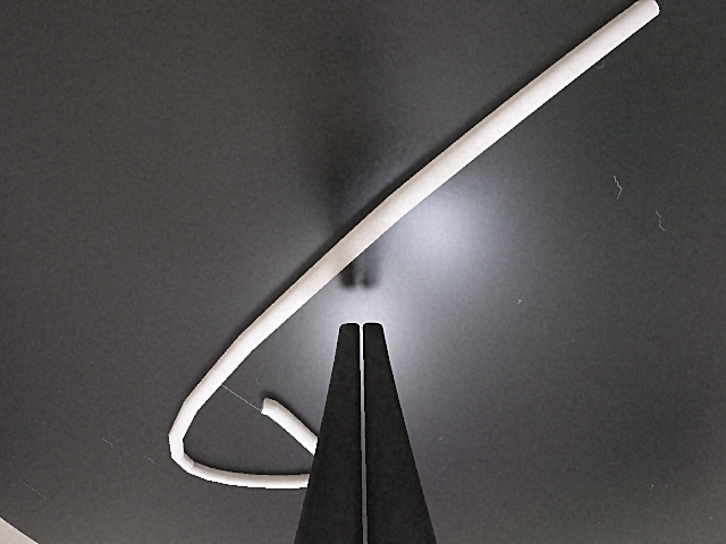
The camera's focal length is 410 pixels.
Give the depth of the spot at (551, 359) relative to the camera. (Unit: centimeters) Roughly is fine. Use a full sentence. The distance from the camera to the spot at (551, 359) is 14 cm.
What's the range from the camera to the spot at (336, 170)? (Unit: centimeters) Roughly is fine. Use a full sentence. The estimated depth of the spot at (336, 170) from the camera is 10 cm.
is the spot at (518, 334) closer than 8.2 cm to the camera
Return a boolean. False
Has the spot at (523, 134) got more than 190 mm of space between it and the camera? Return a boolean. False
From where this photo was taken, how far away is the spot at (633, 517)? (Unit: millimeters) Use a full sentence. The distance between the lens and the spot at (633, 517) is 231 mm.
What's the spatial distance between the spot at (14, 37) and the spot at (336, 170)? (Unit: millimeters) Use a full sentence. The actual distance between the spot at (14, 37) and the spot at (336, 170) is close to 108 mm.
